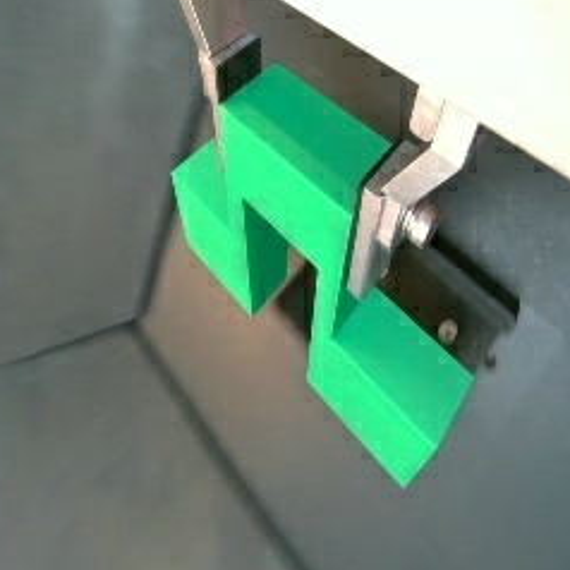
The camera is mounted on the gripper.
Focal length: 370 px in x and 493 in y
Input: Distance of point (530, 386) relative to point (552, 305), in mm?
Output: 37 mm
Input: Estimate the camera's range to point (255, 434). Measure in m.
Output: 0.328 m
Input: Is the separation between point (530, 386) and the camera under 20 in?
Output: yep
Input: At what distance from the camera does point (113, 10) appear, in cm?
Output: 28.9 cm
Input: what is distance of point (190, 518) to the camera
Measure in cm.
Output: 32.9 cm
